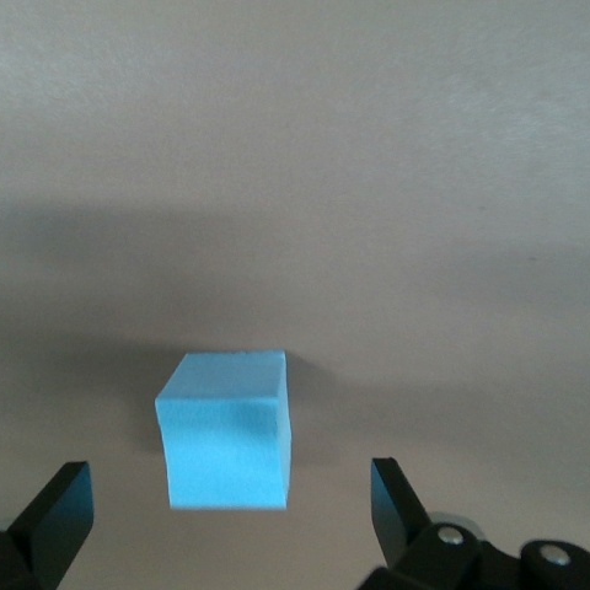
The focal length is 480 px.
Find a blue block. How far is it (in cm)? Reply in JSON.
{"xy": [224, 418], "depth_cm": 21.3}
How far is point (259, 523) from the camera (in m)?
0.304
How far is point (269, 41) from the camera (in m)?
0.235
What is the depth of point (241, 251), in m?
0.262
